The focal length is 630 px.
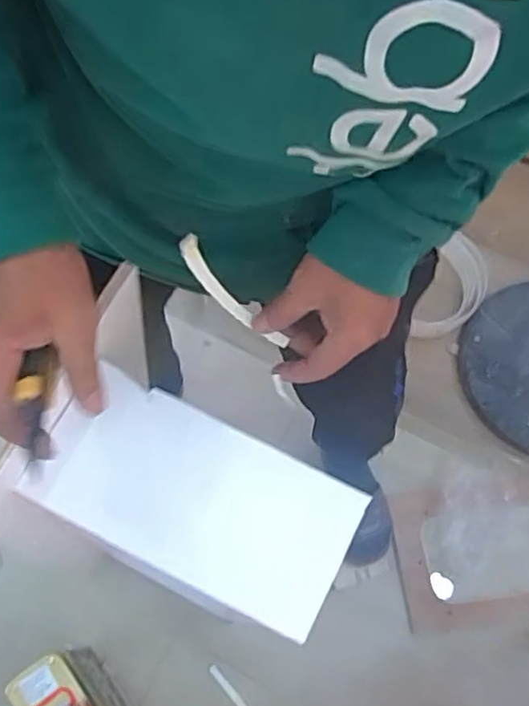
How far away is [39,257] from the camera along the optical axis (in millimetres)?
356

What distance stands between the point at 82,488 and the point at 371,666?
2.513 feet

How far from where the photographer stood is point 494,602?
42.52 inches

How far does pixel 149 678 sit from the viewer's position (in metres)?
1.014

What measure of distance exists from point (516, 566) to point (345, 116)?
1021mm

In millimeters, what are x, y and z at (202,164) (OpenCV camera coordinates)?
(-42, -121, 422)

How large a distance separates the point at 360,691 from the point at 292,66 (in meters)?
1.022

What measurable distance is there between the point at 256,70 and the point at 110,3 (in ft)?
0.238

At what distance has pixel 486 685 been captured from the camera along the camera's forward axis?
978 mm

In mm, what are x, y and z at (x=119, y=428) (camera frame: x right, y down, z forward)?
(-124, 66, 527)

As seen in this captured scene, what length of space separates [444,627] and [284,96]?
3.256ft

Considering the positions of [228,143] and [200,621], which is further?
[200,621]

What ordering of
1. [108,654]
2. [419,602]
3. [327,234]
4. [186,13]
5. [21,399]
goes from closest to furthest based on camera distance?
1. [186,13]
2. [21,399]
3. [327,234]
4. [108,654]
5. [419,602]

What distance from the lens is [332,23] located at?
0.264 m

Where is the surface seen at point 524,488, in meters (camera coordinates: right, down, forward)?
(0.471, 0.253, 1.184)

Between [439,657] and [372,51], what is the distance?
1010 millimetres

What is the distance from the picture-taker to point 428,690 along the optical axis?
1.004 m

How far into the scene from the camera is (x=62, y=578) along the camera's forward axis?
103.2 cm

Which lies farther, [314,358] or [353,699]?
[353,699]

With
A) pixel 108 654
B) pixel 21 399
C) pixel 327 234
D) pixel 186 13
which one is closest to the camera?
pixel 186 13

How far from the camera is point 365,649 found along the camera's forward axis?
3.510ft

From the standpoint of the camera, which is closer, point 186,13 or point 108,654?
point 186,13

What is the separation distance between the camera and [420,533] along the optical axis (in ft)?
3.745
